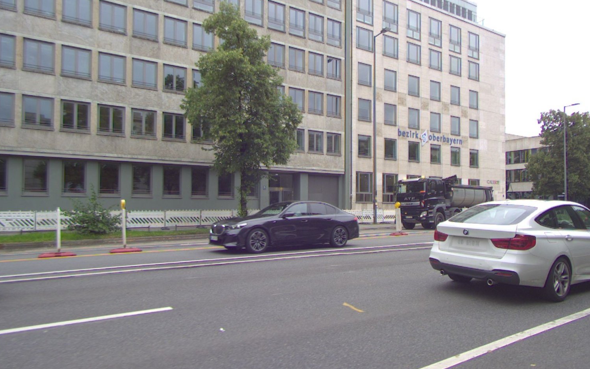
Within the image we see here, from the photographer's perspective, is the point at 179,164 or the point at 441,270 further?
the point at 179,164

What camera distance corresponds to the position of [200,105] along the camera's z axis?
761 inches

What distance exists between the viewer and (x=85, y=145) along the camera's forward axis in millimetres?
22645

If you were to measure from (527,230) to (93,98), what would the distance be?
23.7 meters

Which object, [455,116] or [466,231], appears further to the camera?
[455,116]

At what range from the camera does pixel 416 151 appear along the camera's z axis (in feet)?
120

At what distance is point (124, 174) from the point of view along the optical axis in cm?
2391

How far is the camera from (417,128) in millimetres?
36924

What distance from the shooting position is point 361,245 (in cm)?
1213

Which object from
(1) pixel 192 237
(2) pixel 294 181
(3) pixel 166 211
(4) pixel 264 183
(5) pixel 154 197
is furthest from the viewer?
(2) pixel 294 181

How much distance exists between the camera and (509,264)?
5129 millimetres

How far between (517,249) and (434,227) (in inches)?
43.9

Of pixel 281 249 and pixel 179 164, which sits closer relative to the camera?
pixel 281 249

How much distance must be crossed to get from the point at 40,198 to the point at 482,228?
23.6 metres

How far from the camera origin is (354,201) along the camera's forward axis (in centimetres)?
3265

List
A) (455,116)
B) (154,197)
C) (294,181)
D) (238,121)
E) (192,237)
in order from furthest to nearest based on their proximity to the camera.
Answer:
(455,116)
(294,181)
(154,197)
(238,121)
(192,237)

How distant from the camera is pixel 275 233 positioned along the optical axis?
11192 mm

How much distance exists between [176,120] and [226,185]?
270 inches

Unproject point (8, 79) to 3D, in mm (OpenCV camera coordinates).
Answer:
(-15313, -5366, 20924)

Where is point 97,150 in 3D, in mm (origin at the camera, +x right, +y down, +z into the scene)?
(-11634, -1916, 22952)

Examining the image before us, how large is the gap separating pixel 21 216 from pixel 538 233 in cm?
2258

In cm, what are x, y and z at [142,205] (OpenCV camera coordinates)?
(-961, 131, 2444)

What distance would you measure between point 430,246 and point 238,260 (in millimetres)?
4495
